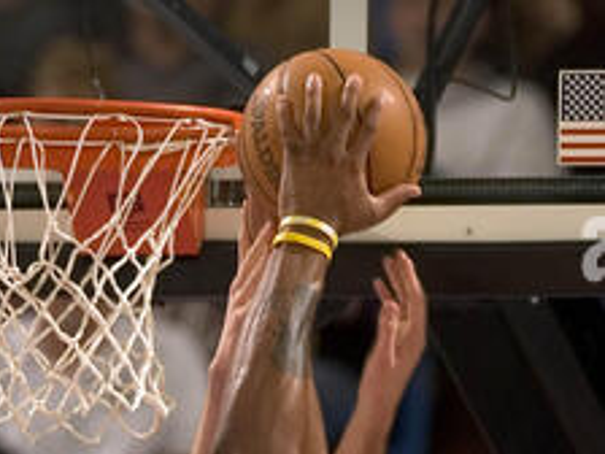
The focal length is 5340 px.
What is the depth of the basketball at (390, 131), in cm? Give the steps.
Opposite edges: (238, 134), (427, 135)
True span ≈ 34.2 cm
Apparent span = sqrt((427 - 238)^2 + (135 - 134)^2) = 189 px
Distance = focal length * true span / apparent span = 5340 * 34.2 / 189 = 966.3 cm
